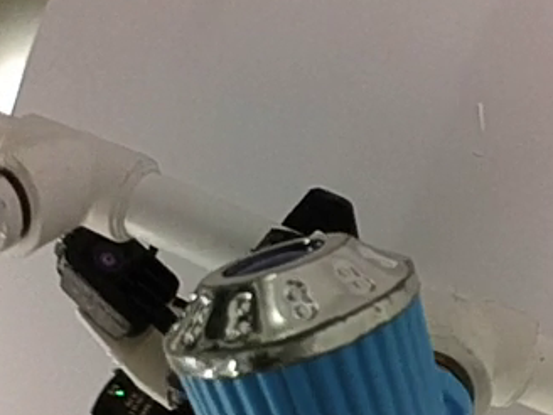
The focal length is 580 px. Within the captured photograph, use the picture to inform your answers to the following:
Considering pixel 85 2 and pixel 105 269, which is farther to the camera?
pixel 85 2

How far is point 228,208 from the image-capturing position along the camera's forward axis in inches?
7.93

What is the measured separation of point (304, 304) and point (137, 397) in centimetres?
25.3

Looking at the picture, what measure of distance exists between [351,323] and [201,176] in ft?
1.756

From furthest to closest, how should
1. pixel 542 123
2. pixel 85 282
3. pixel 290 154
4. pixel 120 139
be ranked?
pixel 120 139 > pixel 290 154 > pixel 542 123 > pixel 85 282

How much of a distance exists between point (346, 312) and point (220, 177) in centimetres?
52.7

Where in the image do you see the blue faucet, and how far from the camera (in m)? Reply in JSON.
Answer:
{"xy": [331, 397], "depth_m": 0.065}

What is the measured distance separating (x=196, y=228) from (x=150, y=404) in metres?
0.138

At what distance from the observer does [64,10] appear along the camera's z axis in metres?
0.632

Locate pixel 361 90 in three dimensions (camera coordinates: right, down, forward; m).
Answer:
(0.080, -0.113, 0.549)

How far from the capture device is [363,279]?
7.1cm

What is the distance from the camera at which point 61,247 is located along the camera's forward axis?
0.237m

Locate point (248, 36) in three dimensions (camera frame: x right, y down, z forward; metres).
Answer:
(-0.031, -0.173, 0.576)

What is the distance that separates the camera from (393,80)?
54.1cm

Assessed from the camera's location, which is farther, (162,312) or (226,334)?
(162,312)

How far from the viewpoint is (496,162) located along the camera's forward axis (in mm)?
519

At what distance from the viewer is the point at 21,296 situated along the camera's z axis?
648 millimetres

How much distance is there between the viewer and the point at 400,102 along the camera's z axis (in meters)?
0.540
